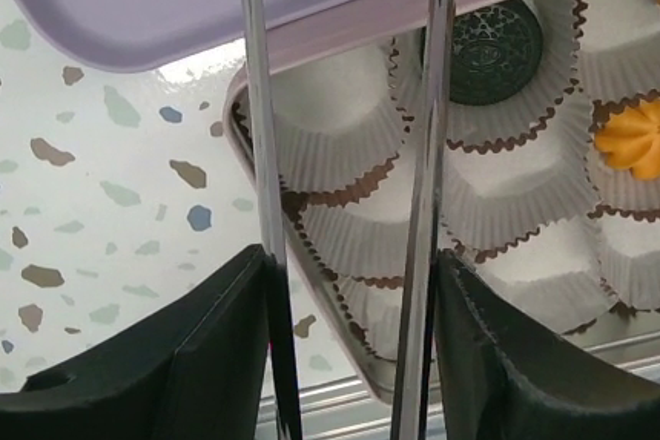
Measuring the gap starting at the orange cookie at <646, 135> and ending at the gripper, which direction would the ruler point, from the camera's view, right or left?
left
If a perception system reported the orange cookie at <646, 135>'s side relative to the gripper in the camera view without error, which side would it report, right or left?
right
